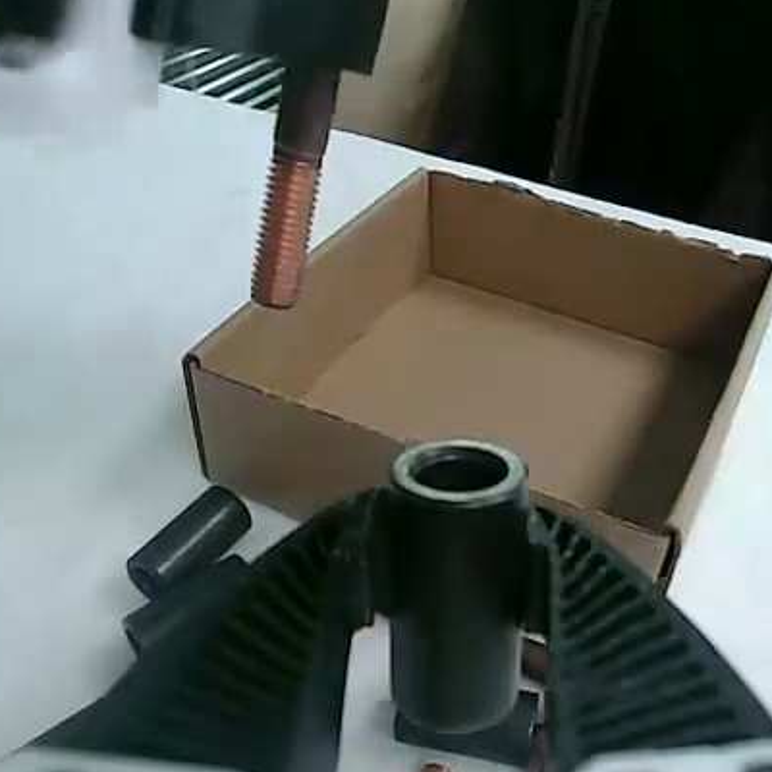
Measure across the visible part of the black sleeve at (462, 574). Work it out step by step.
True size ≈ 4.3 cm
Opposite edges: (458, 732), (466, 441)
Apparent size = √((466 - 458)² + (732 - 441)²) = 291 px
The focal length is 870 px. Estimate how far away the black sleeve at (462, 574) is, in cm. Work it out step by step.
Depth = focal length · true size / apparent size = 870 · 4.3 / 291 = 12.9 cm
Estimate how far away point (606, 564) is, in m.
0.114
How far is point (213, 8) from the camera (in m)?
0.102
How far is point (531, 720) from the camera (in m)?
0.218
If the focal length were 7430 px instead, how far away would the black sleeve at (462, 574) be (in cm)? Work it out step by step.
Depth = focal length · true size / apparent size = 7430 · 4.3 / 291 = 109.8 cm
